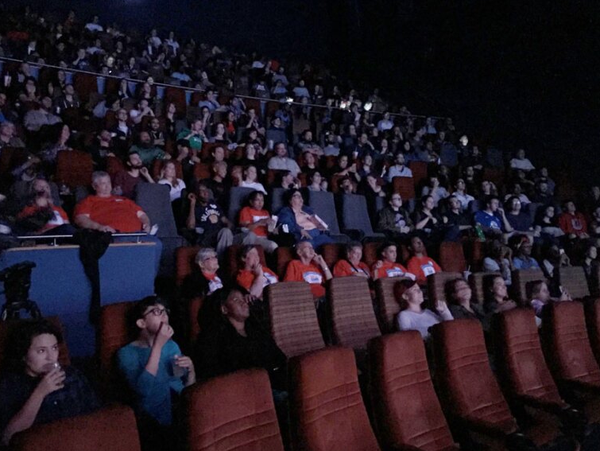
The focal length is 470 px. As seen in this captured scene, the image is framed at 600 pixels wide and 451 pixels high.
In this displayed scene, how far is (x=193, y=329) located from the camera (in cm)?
181

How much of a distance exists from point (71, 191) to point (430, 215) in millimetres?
2981

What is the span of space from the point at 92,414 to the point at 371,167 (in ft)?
15.2

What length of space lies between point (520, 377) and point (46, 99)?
13.9ft

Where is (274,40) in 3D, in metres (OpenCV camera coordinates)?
(-0.51, -3.67, 9.24)

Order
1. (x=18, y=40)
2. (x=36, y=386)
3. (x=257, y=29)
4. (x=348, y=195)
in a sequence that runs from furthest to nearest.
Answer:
(x=257, y=29)
(x=18, y=40)
(x=348, y=195)
(x=36, y=386)

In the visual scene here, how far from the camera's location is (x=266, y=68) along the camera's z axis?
7450mm

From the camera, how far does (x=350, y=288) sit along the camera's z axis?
7.78 ft

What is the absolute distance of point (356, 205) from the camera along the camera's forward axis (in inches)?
158

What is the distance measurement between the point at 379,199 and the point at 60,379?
3.41 m

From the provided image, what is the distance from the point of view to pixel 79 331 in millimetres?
2078

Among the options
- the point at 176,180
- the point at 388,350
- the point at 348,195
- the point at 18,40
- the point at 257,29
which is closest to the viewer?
the point at 388,350

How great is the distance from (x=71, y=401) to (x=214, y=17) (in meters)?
8.63

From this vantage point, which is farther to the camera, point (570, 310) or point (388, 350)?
point (570, 310)

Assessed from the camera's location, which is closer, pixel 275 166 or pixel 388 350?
pixel 388 350

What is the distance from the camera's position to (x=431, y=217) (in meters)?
4.29

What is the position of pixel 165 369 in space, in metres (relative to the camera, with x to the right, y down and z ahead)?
(-0.44, 0.47, 1.50)

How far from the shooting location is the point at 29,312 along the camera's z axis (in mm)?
1761

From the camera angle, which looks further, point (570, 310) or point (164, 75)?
point (164, 75)

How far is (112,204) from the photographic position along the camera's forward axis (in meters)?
2.57

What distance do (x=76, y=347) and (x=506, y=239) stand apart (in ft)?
12.1

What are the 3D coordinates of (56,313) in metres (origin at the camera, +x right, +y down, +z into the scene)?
(-1.08, 0.39, 2.01)

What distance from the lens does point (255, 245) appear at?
265cm
